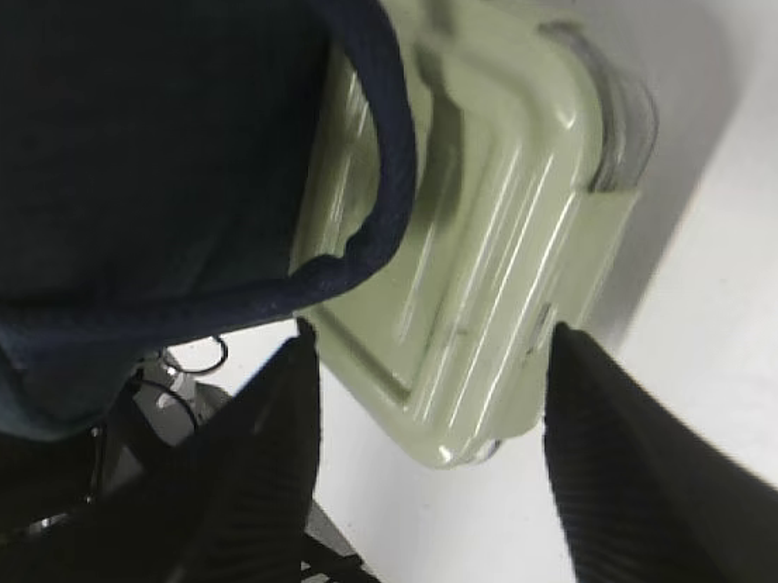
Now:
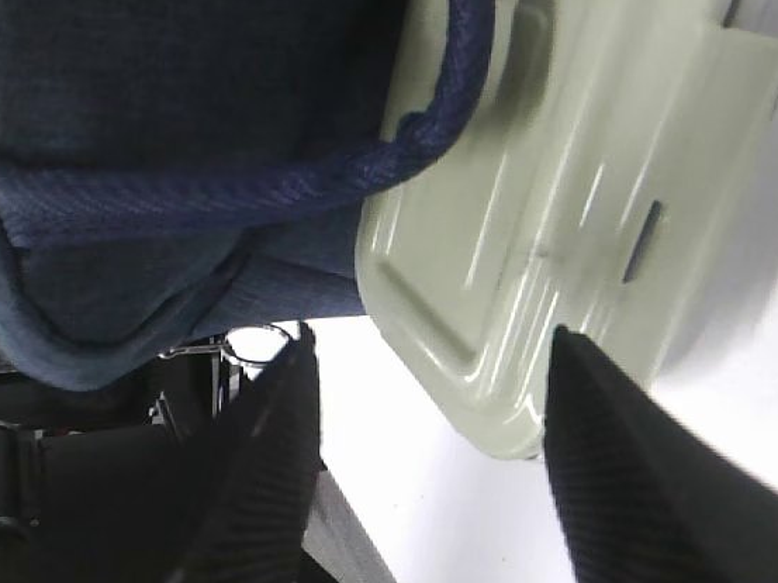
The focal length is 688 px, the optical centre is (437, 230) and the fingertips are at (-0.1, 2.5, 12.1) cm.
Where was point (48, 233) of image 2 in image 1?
[47, 357]
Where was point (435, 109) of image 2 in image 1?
[374, 235]
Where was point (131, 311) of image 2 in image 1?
[110, 389]
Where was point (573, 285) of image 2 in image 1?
[487, 355]
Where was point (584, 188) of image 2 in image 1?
[493, 290]
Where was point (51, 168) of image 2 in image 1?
[48, 310]
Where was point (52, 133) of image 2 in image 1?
[40, 275]
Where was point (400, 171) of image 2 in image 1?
[350, 284]
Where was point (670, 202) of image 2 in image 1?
[555, 302]
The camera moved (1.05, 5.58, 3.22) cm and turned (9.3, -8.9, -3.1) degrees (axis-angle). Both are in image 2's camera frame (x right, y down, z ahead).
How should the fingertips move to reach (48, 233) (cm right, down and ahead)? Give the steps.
Same point in image 1: (47, 357)
Lens distortion: small
Corrected for the turn = (47, 357) rotated by (-9.3, 8.9, 3.1) degrees = (157, 445)
Disparity in y = 445 - 233 = 212 px
Pixels from centre = 445 - 230 = 215 px
Depth = (focal length * move down - pixels from centre * move ahead) / disparity = (688 * 5.58 - 215 * 3.22) / 212 = (3839.04 - 692.3) / 212 = 3146.74 / 212 = 14.8 cm
Right of the camera = (x - centre x) * depth / focal length = (48 - 437) * 14.8 / 688 = -8.4 cm
Down from the camera = (y - centre y) * depth / focal length = (233 - 230) * 14.8 / 688 = 0.1 cm
Offset = (right, down, depth) - fingertips = (-8.4, 0.1, 14.8) - (-0.1, 2.5, 12.1) = (-8.3, -2.4, 2.7) cm
Between the fingers? no
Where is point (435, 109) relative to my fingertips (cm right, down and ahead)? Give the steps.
Same point in image 1: (374, 235)
Lens distortion: small
Corrected for the turn = (374, 235) rotated by (-9.3, 8.9, 3.1) degrees = (478, 347)
Disparity in y = 347 - 109 = 238 px
Pixels from centre = 347 - 230 = 117 px
Depth = (focal length * move down - pixels from centre * move ahead) / disparity = (688 * 5.58 - 117 * 3.22) / 238 = (3839.04 - 376.74) / 238 = 3462.3 / 238 = 14.5 cm
Right of the camera = (x - centre x) * depth / focal length = (435 - 437) * 14.5 / 688 = 0.0 cm
Down from the camera = (y - centre y) * depth / focal length = (109 - 230) * 14.5 / 688 = -2.6 cm
Offset = (right, down, depth) - fingertips = (0.0, -2.6, 14.5) - (-0.1, 2.5, 12.1) = (0.1, -5.1, 2.4) cm
Between the fingers? no
